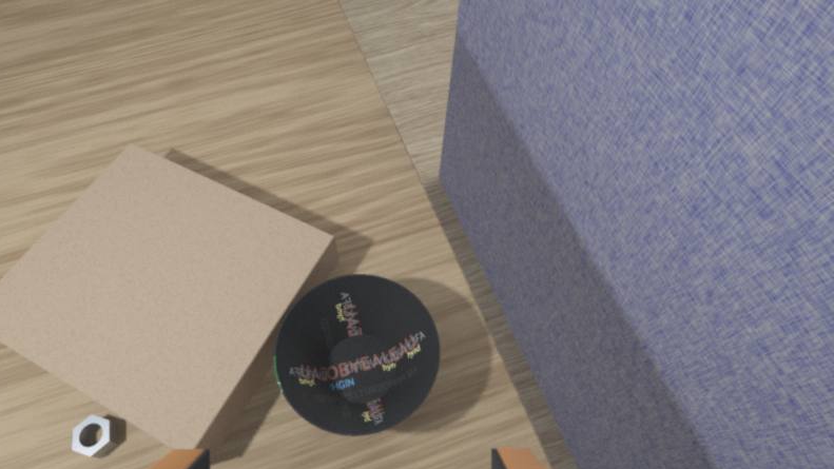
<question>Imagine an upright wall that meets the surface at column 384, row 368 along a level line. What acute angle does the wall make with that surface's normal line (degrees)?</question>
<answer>Approximately 0 degrees</answer>
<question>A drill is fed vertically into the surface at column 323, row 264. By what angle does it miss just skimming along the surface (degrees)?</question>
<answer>Approximately 1 degree</answer>
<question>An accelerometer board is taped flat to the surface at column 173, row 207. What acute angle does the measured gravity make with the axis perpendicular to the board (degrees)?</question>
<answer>Approximately 0 degrees</answer>
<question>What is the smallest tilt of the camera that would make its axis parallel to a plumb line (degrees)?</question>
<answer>Approximately 30 degrees</answer>
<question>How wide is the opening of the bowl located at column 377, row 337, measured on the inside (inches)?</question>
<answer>Approximately 4.5 inches</answer>
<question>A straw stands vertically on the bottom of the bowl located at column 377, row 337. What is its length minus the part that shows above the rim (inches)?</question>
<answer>Approximately 1.9 inches</answer>
